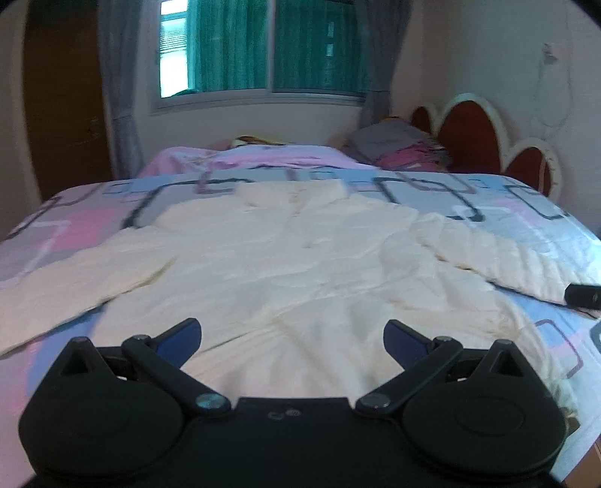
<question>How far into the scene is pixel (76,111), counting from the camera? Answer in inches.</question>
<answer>54.1in.</answer>
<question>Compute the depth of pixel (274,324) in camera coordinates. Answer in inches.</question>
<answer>10.3in.</answer>
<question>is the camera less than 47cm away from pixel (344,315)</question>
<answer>Yes.</answer>
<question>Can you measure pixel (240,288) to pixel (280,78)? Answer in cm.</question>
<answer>191.4cm.</answer>
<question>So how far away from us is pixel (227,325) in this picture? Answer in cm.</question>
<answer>26.1cm.</answer>
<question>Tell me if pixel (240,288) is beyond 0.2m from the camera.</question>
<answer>Yes.</answer>
